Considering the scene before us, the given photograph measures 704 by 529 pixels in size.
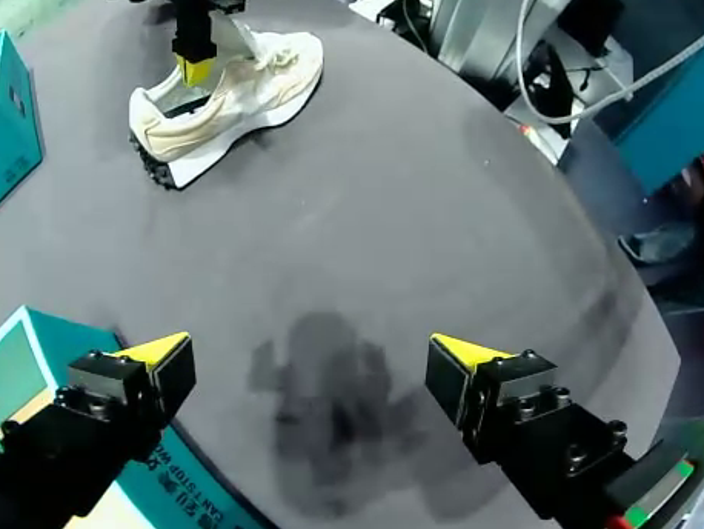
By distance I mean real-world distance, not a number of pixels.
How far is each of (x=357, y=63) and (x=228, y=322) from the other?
1.364 ft

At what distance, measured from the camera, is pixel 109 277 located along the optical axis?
294mm

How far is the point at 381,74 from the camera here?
17.25 inches

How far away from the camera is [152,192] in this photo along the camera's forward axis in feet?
1.082

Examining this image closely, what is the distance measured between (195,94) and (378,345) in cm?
35.2

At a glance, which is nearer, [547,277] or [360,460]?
[360,460]

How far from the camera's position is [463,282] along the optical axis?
0.358m

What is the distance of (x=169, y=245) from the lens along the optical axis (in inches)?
12.50

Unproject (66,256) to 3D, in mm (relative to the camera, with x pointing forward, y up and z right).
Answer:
(287, -3, -348)

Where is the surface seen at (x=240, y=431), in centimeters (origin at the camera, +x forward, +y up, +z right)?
(27.8, -16.8, -10.4)

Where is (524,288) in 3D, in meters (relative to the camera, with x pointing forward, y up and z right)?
(0.369, -0.035, 0.217)

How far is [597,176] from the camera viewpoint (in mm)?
1225

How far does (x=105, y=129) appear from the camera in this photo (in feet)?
1.122

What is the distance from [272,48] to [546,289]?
452mm

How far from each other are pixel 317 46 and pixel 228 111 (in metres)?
0.176

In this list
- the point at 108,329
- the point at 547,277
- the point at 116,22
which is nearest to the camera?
the point at 108,329

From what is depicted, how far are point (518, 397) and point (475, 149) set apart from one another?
41.8cm

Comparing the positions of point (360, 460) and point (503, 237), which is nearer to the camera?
point (360, 460)

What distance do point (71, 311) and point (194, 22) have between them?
0.338 meters

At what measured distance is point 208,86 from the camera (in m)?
0.317

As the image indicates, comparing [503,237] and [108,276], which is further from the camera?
[503,237]

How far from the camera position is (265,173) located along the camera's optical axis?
36.0cm

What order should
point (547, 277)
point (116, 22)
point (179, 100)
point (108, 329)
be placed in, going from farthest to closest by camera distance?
point (116, 22) > point (547, 277) > point (179, 100) > point (108, 329)
